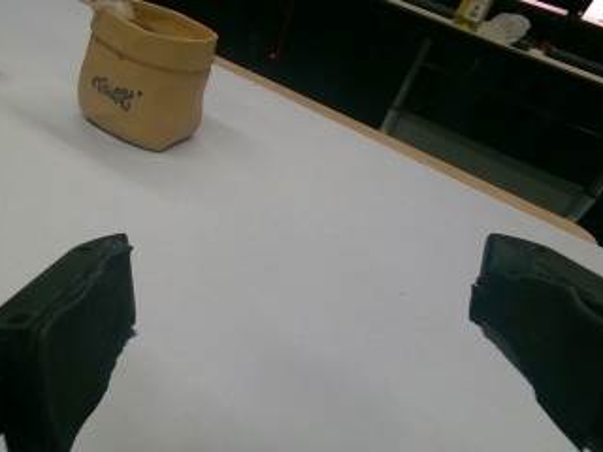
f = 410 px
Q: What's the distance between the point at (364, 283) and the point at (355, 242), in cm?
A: In the real scene, the point at (364, 283) and the point at (355, 242) are separated by 3.8 cm, point to point.
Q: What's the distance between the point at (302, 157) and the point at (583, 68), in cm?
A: In the real scene, the point at (302, 157) and the point at (583, 68) are separated by 132.8 cm, point to point.
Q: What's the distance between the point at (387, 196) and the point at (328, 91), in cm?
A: In the real scene, the point at (387, 196) and the point at (328, 91) are separated by 149.7 cm, point to point.
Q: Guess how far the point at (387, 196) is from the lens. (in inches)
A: From where the picture was taken, the point at (387, 196) is about 13.3 in away.
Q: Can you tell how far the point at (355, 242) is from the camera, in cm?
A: The point at (355, 242) sits 26.9 cm from the camera.
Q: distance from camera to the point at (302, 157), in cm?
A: Along the camera's viewing axis, the point at (302, 157) is 34.5 cm out.
